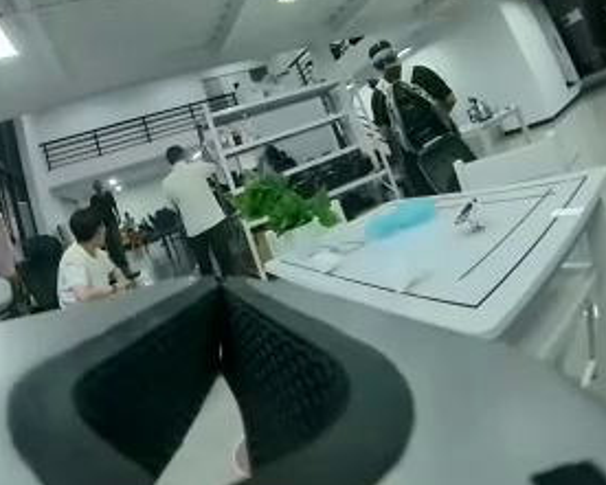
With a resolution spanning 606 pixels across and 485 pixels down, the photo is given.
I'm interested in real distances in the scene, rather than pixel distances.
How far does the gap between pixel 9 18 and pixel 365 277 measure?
3.033m

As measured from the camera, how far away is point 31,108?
2.720 metres

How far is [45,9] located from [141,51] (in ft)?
4.966

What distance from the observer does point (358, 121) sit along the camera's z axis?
415.3 cm

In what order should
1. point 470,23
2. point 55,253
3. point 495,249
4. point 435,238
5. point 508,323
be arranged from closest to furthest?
point 508,323 → point 495,249 → point 435,238 → point 55,253 → point 470,23

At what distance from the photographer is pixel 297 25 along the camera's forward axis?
13.042 feet

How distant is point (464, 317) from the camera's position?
1.634 feet

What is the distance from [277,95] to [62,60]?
2.455 meters

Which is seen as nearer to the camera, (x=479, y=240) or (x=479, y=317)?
(x=479, y=317)

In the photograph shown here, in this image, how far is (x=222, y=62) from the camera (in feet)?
12.004

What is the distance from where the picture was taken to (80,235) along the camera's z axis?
66.29 inches

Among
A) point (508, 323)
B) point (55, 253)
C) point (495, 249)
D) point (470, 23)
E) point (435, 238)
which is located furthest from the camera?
point (470, 23)

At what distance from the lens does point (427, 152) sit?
1988mm

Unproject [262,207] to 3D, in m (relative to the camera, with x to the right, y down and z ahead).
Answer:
(-0.120, -0.102, 1.007)

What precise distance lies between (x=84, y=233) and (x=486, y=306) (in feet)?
6.282

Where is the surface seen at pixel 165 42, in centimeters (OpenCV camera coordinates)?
(-154.1, -222.8, 306.6)

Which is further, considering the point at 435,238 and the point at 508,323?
the point at 435,238

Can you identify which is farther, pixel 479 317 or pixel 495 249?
pixel 495 249

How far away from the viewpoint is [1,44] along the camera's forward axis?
54.31 inches

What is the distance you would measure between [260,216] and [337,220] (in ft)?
0.787

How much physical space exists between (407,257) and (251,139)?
2937 mm

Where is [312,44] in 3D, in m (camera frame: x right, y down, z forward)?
(0.243, -2.738, 4.156)

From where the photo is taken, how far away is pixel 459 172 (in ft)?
3.880
